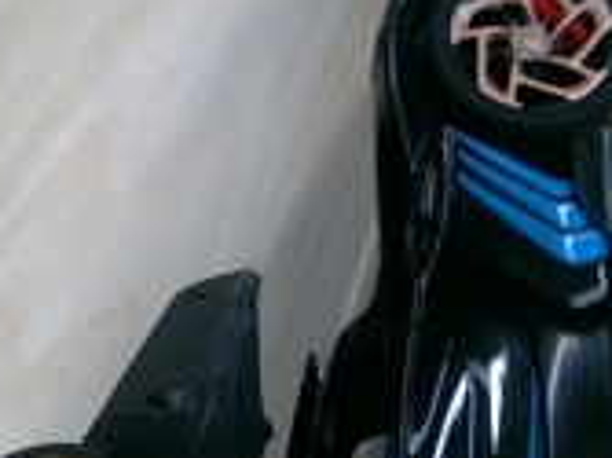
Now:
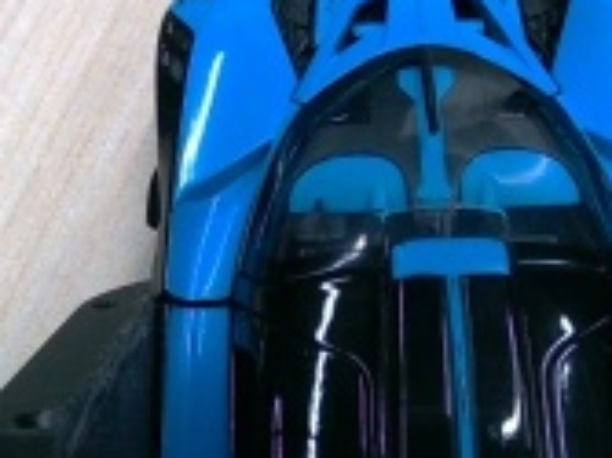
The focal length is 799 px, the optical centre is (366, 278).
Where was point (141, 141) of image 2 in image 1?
hidden
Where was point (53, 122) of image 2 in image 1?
hidden
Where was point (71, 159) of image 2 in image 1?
hidden
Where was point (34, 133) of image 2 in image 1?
hidden
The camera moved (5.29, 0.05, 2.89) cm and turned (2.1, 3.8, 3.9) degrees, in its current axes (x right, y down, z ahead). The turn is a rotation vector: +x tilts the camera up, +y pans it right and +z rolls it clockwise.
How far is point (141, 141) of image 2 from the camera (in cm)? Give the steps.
In image 1: hidden, so can't triangulate
Depth ≈ 12.2 cm
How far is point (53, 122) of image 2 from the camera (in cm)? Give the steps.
In image 1: hidden, so can't triangulate
Depth ≈ 12.3 cm
